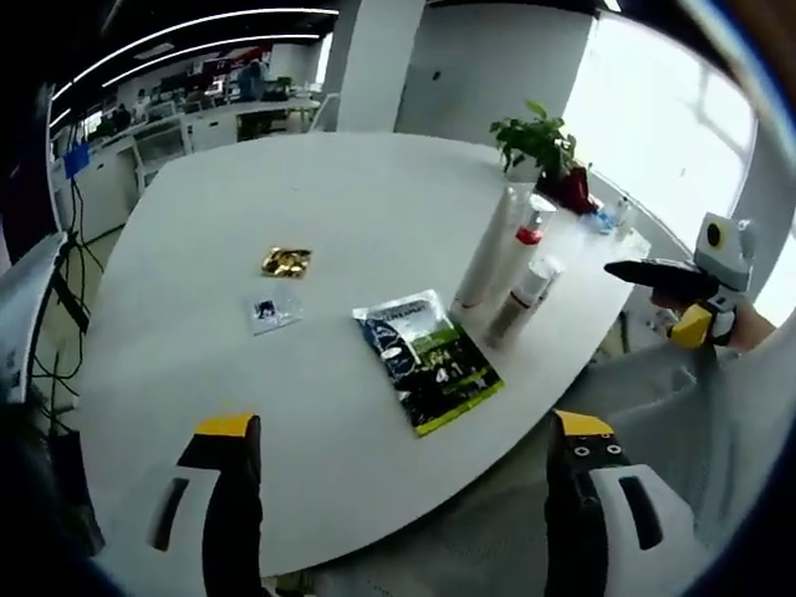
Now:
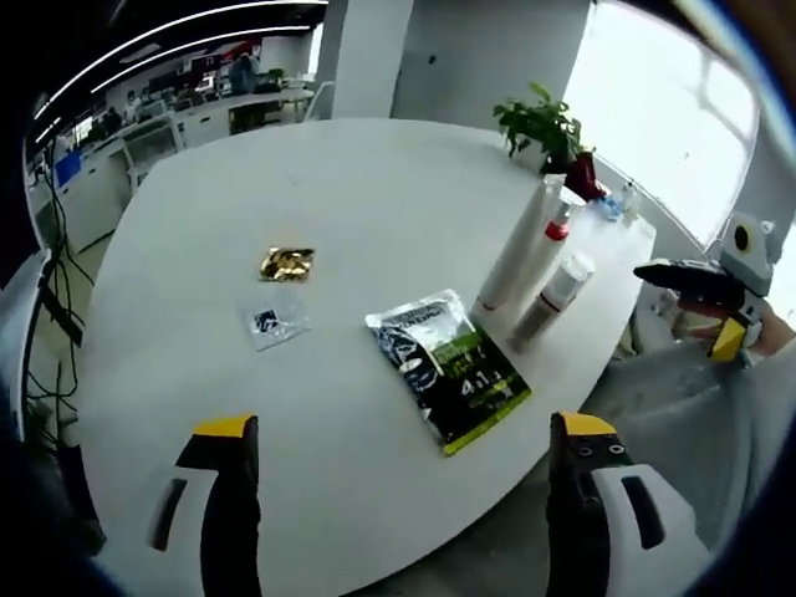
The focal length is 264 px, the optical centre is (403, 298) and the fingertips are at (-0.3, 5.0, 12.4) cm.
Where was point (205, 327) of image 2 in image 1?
[208, 314]
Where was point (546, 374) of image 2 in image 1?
[520, 370]
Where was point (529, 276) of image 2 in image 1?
[501, 277]
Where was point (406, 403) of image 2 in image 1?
[385, 387]
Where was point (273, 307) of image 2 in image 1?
[271, 298]
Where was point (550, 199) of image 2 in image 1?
[517, 204]
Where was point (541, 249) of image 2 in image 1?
[512, 252]
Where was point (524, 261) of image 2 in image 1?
[496, 263]
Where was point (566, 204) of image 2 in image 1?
[537, 211]
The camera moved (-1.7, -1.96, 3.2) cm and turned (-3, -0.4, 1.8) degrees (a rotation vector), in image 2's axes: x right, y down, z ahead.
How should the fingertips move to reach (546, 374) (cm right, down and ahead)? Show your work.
Match in image 1: (520, 370)
Lens distortion: too large to triangulate
Depth: about 26.5 cm
Right of the camera: about 16.6 cm
Down from the camera: about 8.9 cm
Offset = (right, down, depth) - fingertips = (16.6, 8.9, 26.5) - (-0.3, 5.0, 12.4) = (16.9, 3.9, 14.1) cm
If I closed now, would that point be between the fingertips? no
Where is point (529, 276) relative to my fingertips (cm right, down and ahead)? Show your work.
Match in image 1: (501, 277)
Lens distortion: too large to triangulate
Depth: about 27.3 cm
Right of the camera: about 14.1 cm
Down from the camera: about -2.4 cm
Offset = (right, down, depth) - fingertips = (14.1, -2.4, 27.3) - (-0.3, 5.0, 12.4) = (14.4, -7.4, 14.9) cm
If I closed now, would that point be between the fingertips? no
